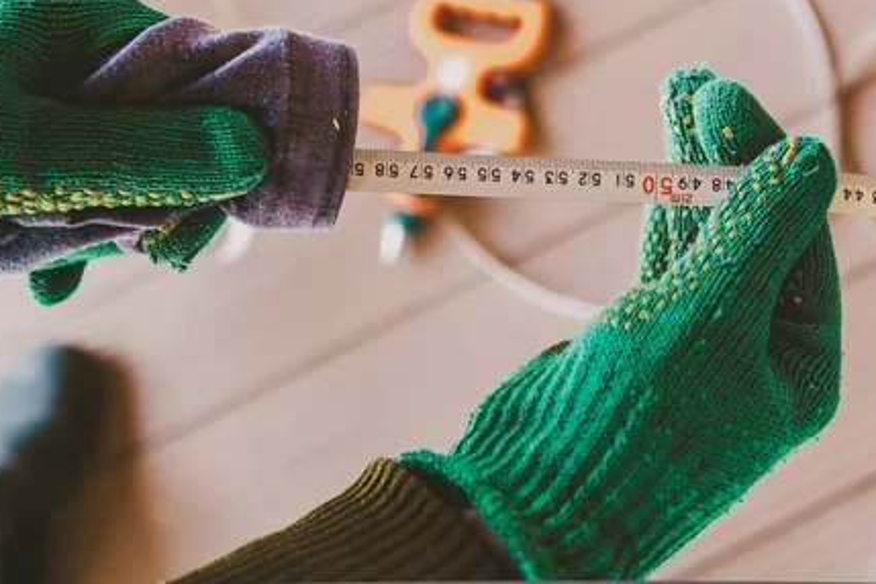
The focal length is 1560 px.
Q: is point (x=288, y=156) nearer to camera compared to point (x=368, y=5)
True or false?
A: true
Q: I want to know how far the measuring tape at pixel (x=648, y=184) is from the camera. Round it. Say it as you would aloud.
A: forty-nine centimetres
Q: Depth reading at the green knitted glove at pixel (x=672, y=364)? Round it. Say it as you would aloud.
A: forty-five centimetres
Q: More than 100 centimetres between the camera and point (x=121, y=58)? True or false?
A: false
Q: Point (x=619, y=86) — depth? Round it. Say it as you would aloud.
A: sixty-three centimetres
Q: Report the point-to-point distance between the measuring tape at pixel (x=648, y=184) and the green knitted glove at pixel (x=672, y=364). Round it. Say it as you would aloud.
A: seven centimetres
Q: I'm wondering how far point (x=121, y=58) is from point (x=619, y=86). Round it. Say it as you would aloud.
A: twenty-three centimetres
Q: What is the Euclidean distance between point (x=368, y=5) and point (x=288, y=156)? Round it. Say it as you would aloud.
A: nineteen centimetres
